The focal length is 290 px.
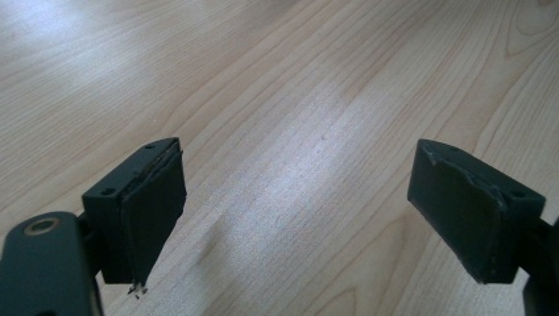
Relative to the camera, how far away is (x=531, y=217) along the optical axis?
64mm

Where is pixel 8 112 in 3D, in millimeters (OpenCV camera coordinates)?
(-152, -26, 159)

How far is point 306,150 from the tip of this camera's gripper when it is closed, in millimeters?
37

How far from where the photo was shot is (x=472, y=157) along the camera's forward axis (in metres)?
0.082

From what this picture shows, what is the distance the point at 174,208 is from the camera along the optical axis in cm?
9.5

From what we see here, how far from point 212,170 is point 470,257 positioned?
0.109 metres

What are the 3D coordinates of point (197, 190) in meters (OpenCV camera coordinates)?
(-0.039, 0.015, 0.137)

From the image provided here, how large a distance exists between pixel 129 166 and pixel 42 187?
0.306 feet

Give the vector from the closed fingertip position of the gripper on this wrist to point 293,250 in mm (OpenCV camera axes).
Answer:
(-4, 38, 11)

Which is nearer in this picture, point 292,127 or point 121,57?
point 292,127

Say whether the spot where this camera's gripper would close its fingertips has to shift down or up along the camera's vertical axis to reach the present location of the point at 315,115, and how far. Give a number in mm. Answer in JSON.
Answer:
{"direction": "up", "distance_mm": 26}

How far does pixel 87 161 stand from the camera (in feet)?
0.473

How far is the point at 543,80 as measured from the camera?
6.78 inches

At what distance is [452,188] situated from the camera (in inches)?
3.10

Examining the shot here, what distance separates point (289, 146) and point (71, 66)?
0.148 meters

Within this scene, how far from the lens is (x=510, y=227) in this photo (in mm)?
65

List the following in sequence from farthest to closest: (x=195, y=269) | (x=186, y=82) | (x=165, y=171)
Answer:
(x=186, y=82) > (x=195, y=269) > (x=165, y=171)

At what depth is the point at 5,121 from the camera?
15.6cm

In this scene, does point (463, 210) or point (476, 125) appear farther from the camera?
point (476, 125)

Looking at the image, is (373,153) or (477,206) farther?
(373,153)

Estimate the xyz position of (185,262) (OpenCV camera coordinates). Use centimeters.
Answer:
(-4.0, 4.4, 12.1)

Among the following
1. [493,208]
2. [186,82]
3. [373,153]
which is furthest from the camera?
[186,82]

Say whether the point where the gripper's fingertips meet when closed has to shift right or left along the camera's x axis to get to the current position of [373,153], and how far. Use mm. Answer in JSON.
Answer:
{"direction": "right", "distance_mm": 38}

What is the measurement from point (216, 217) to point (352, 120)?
0.088 metres

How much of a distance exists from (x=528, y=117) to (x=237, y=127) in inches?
6.35

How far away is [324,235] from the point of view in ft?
0.414

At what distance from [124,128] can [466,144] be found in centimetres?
18.2
